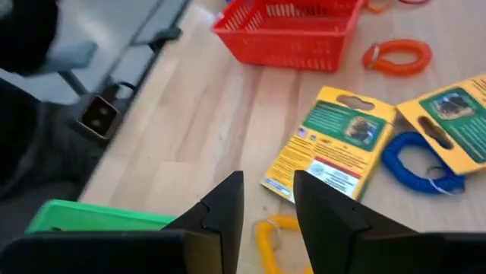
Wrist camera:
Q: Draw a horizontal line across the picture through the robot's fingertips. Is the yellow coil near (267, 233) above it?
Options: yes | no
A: no
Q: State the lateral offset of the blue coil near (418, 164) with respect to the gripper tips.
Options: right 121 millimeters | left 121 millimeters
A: right 121 millimeters
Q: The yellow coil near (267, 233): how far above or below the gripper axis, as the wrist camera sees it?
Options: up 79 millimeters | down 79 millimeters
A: down 79 millimeters
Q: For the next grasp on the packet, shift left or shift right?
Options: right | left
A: right
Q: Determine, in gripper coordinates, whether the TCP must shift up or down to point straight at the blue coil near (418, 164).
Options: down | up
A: down
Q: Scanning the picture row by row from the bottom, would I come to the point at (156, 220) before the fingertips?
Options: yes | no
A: yes
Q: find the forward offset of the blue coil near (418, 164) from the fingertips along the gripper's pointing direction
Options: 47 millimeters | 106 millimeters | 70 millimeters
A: 70 millimeters
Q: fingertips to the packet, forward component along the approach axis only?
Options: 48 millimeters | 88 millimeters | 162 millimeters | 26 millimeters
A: 88 millimeters
